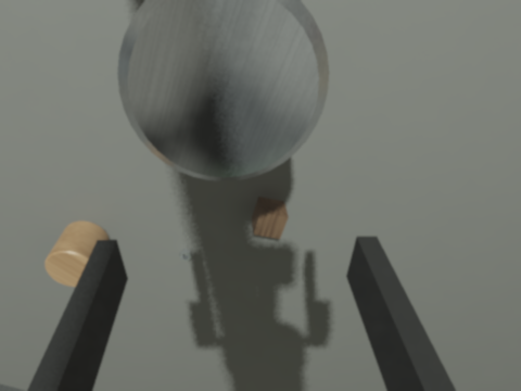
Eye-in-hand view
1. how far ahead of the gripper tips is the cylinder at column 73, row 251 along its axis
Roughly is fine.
9 centimetres in the pointing direction.
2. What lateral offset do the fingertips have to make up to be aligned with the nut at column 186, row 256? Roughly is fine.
4 centimetres left, roughly.
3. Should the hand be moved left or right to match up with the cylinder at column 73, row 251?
It's left for the cylinder at column 73, row 251.
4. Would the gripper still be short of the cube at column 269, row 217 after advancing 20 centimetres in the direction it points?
No.
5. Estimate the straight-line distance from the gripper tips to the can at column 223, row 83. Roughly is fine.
Roughly 6 centimetres.
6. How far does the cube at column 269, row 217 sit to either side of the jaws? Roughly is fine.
3 centimetres right, roughly.
